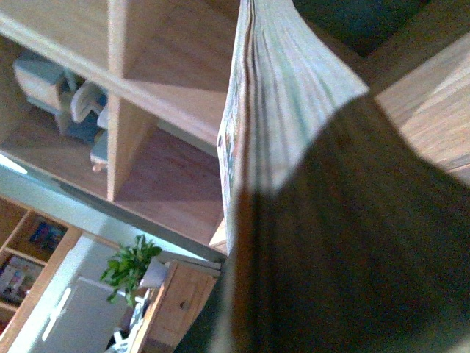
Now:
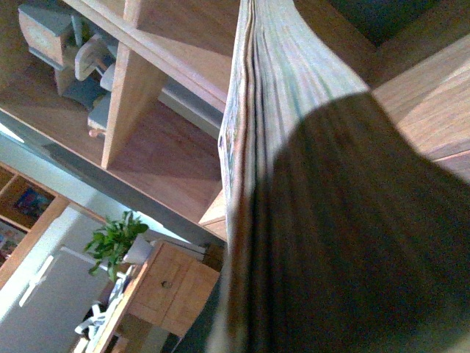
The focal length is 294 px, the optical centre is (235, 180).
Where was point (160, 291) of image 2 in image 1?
[179, 313]
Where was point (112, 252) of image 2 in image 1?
[128, 278]
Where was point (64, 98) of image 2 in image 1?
[65, 138]
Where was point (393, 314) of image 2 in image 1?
on the gripper
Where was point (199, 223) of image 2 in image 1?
[209, 244]
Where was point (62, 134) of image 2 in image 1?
[67, 172]
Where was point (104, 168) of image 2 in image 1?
[111, 200]
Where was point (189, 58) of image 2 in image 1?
[177, 99]
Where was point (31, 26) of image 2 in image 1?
[27, 78]
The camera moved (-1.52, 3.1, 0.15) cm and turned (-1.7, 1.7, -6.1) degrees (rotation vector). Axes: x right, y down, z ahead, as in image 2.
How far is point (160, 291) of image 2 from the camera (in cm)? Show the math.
Match in image 1: (179, 313)
Lens distortion: small
Corrected for the turn = (179, 313) rotated by (1.7, -1.7, 6.1) degrees = (157, 296)
Parallax in y = 296 - 291 = 5 px, too small to triangulate
Depth ≈ 167.2 cm
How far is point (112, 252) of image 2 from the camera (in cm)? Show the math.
Match in image 1: (128, 278)
Lens distortion: small
Corrected for the turn = (128, 278) rotated by (1.7, -1.7, 6.1) degrees = (110, 257)
Parallax in y = 257 - 252 = 5 px, too small to triangulate
Depth ≈ 168.1 cm
